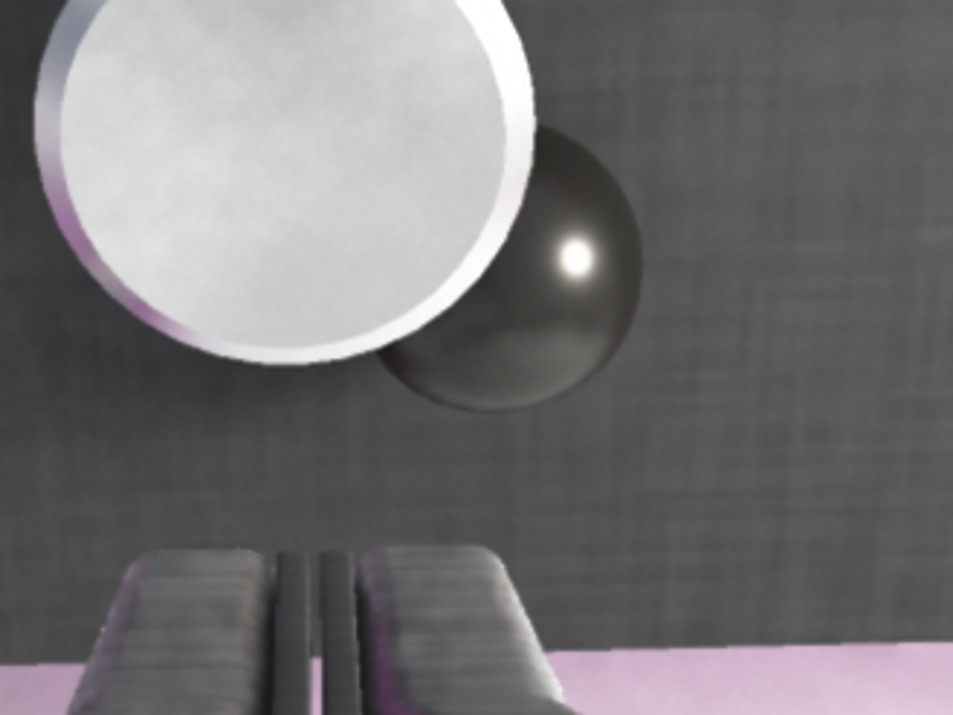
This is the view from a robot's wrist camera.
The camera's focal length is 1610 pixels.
[request] What does the arm have to do, in the gripper's frame, to bring its fingertips to the can? In mm, please.
[reply] 3 to the left, 16 up, 110 forward
[request] From where this photo was taken, how far away is the spot at pixel (656,586)? In mm, please. Leave out the unit.
[reply] 371
[request] Which is closest to the pincers, the ball or the spot at pixel (334,438)?
[reply] ball
[request] I need the distance from the fingertips to the spot at pixel (824,487). In mm, please. Leave out the unit.
[reply] 281
[request] Should the end effector go left or right so it's aligned with the spot at pixel (656,586)?
[reply] right
